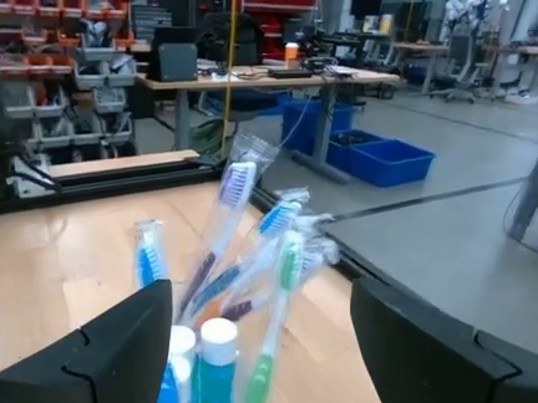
In gripper-forward terms, how far away is the white-capped tube at column 219, row 336 from the tips in mm?

111 mm.

Can you confirm the white-capped tube at column 219, row 336 lies to the right of the end effector? Yes or no?

No.

